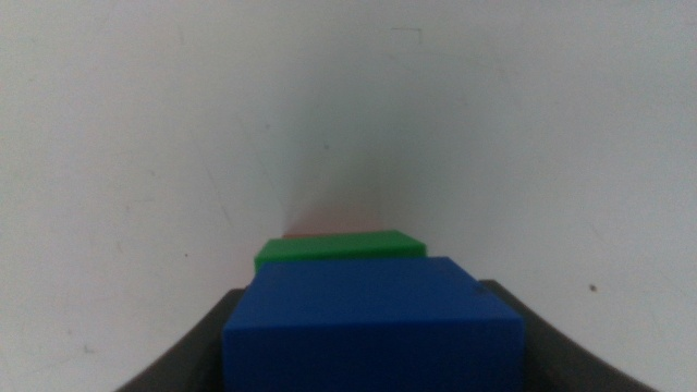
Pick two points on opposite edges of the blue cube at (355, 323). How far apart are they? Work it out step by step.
Actual size ≈ 5.7 cm
Edge pixels: (225, 324), (523, 323)
Apparent size = sqrt((523 - 225)^2 + (324 - 323)^2) = 298 px
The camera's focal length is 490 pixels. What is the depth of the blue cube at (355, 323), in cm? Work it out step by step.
Distance = focal length * actual size / apparent size = 490 * 5.7 / 298 = 9.4 cm
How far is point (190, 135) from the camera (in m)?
0.235
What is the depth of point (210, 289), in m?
0.238
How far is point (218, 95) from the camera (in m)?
0.236
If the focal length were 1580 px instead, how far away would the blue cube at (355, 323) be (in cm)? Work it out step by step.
Distance = focal length * actual size / apparent size = 1580 * 5.7 / 298 = 30.2 cm
